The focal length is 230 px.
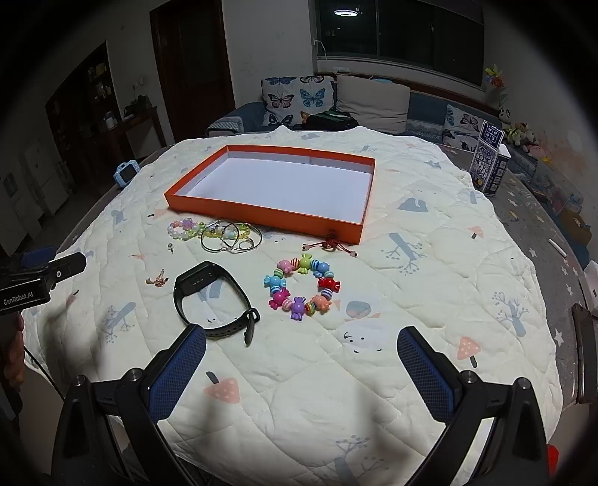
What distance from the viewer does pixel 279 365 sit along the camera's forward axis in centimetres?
16.6

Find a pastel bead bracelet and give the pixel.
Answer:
(183, 229)

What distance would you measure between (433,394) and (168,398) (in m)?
0.10

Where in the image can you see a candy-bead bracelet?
(302, 285)

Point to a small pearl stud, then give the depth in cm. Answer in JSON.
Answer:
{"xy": [170, 247], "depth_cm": 26.6}

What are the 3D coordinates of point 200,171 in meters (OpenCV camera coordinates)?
(-0.184, -0.162, 0.376)

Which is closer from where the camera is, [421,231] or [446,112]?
[421,231]

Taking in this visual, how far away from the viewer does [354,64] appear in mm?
1706

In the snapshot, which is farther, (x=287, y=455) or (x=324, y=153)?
(x=324, y=153)

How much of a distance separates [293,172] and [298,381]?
0.33 metres

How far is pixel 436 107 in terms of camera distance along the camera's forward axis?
4.691ft

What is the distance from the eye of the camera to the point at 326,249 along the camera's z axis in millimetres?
252

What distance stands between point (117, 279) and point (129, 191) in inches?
11.71

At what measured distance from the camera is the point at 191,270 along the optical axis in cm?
21.2

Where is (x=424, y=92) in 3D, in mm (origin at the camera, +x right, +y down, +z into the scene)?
(1192, -1596, 1535)

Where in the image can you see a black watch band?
(212, 299)

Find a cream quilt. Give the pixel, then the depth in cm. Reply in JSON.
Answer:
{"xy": [430, 280], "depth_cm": 20.9}

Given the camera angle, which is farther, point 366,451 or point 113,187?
point 113,187

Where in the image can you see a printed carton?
(491,164)

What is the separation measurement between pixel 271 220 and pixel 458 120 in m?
2.13

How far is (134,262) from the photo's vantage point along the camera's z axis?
10.03 inches

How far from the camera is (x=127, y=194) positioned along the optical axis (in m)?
0.41

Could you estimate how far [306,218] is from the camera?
25.4 cm
